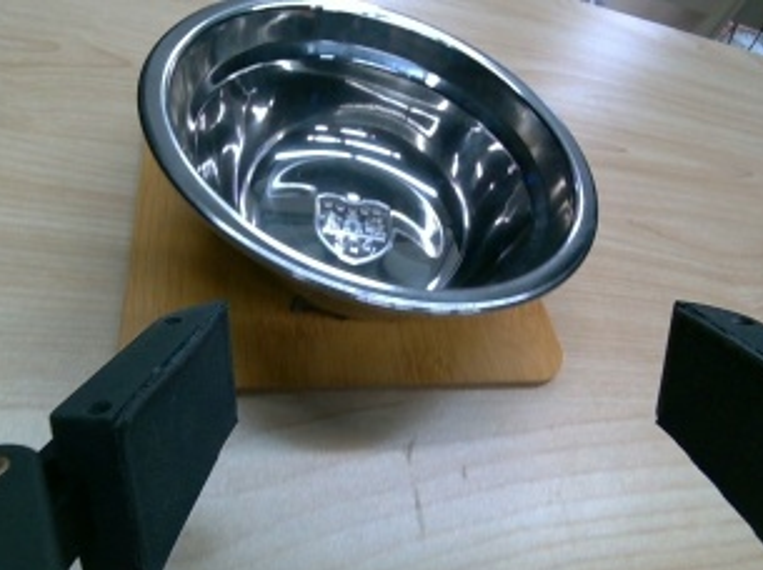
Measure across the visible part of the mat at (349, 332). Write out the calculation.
Physical size ≈ 11.8 cm
Edges: (130, 246), (486, 387)
Apparent size = sqrt((486 - 130)^2 + (387 - 246)^2) = 383 px
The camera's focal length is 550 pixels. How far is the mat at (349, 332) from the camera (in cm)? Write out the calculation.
Distance = focal length * physical size / apparent size = 550 * 11.8 / 383 = 16.9 cm
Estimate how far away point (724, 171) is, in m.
0.32
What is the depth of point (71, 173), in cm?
17.6
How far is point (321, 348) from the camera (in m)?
0.16
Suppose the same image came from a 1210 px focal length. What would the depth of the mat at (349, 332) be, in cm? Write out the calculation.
Distance = focal length * physical size / apparent size = 1210 * 11.8 / 383 = 37.3 cm
